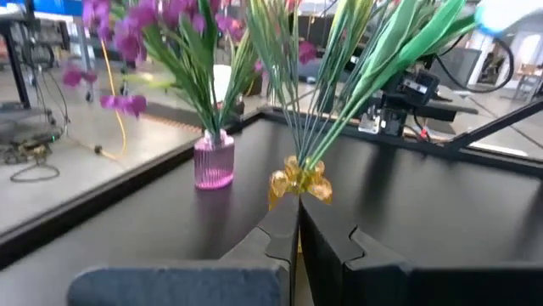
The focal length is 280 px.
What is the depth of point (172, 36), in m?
0.280
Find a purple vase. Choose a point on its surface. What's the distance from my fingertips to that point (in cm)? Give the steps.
Where the fingertips would meet: at (299, 203), depth ≈ 11.0 cm
Purple vase: at (214, 150), depth ≈ 40.8 cm
Forward = object depth − fingertip depth = 40.8 − 11.0 = 29.8 cm
Right of the fingertips ≈ -9.9 cm
Down from the fingertips ≈ -2.7 cm
Distance = √(forward² + right² + down²) = √(29.8² + (-9.9)² + (-2.7)²) = 31.5 cm
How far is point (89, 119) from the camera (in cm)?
297.3
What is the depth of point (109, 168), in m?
2.085
